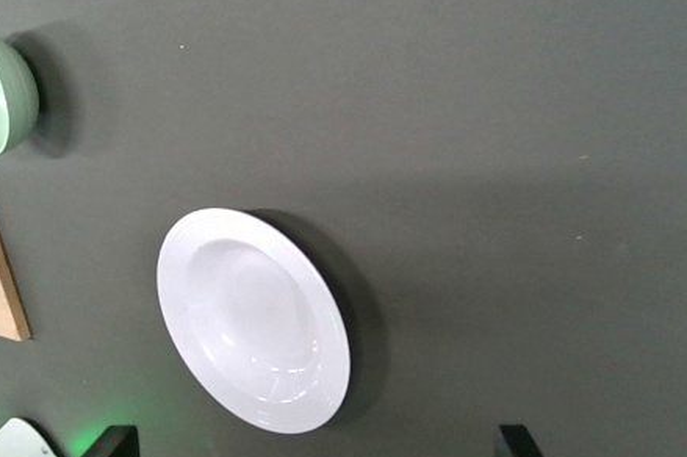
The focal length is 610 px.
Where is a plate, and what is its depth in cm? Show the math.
Location: (252, 316)
Edge pixels: (190, 215), (317, 426)
Apparent size = sqrt((317 - 190)^2 + (426 - 215)^2) = 246 px
Actual size ≈ 21.6 cm
Distance from the camera = focal length * actual size / apparent size = 610 * 21.6 / 246 = 53.6 cm
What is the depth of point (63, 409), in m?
0.87
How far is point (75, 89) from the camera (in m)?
0.61
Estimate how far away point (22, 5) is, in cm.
61.1
